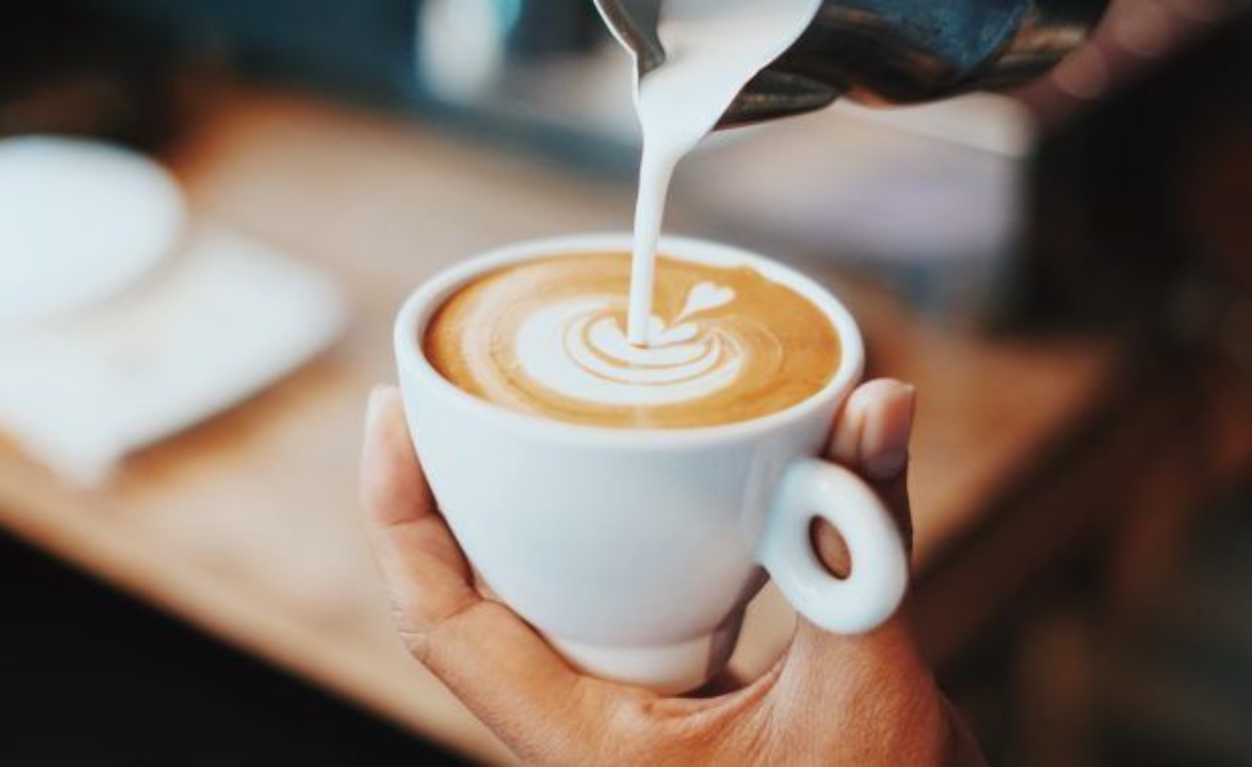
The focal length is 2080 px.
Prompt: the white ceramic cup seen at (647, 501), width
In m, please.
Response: around 0.099 m

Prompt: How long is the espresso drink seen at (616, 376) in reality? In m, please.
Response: around 0.086 m

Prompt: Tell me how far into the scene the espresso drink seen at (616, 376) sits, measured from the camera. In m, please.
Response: around 0.422 m

